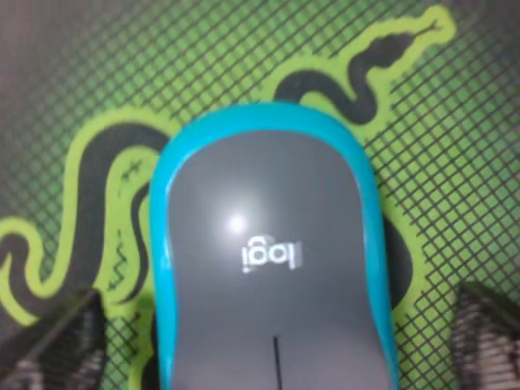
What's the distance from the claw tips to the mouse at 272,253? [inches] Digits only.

0.9

